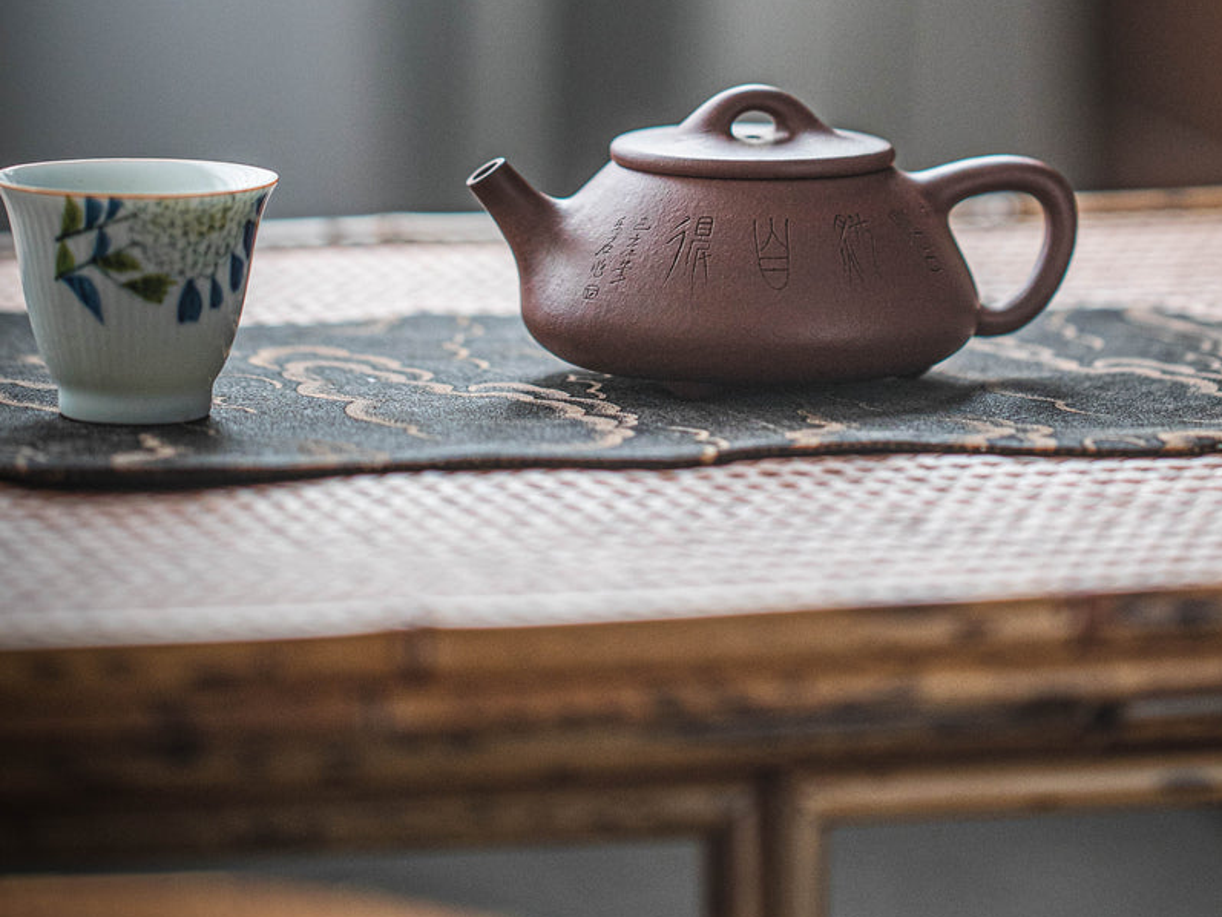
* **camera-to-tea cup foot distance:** 81.4 cm.
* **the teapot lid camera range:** 86.2 cm.
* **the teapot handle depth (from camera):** 88.6 cm.
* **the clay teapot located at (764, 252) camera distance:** 83.3 cm.
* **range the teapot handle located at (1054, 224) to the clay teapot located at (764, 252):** 9.5 cm.
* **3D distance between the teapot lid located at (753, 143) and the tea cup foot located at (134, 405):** 17.2 cm.
